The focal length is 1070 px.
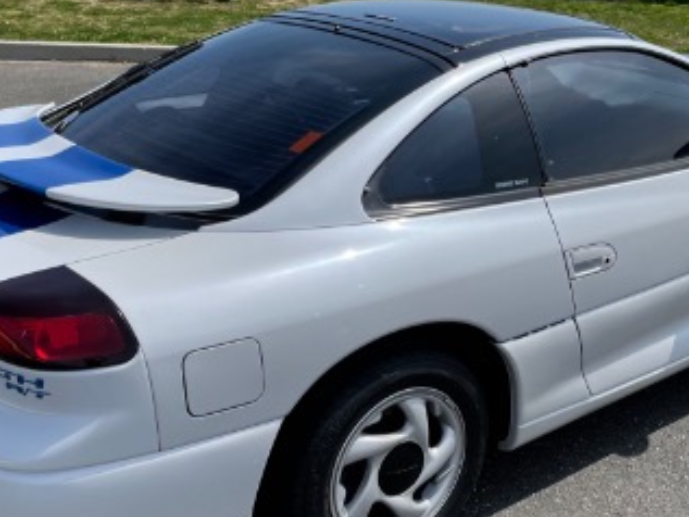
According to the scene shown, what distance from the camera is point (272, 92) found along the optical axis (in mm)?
3214

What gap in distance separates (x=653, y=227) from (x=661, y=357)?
47 centimetres

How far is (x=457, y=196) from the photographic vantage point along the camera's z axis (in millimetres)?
3002

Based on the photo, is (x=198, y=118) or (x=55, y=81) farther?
(x=55, y=81)

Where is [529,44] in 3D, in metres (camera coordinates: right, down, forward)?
(0.57, -0.67, 3.34)

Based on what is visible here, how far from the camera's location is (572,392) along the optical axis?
3.30 metres

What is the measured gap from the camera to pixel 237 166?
9.54ft

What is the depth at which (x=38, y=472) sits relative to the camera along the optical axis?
240 centimetres

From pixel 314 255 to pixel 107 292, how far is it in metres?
0.53

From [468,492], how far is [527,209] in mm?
856

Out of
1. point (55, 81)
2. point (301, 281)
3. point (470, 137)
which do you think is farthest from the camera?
point (55, 81)

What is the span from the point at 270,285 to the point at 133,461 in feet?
1.71

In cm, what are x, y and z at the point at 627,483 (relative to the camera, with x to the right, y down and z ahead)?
(92, 73, 348)

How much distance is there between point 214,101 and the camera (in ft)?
10.7

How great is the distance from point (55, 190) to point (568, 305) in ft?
4.93

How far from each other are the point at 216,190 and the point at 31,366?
68cm

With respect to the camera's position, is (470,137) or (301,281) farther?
(470,137)

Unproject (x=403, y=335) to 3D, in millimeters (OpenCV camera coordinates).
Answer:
(156, 206, 2853)

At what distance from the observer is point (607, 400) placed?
3.43 metres

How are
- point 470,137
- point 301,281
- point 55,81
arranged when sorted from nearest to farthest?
point 301,281 → point 470,137 → point 55,81

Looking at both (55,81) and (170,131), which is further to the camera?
(55,81)

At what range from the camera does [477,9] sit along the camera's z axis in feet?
12.3

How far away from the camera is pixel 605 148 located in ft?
11.1
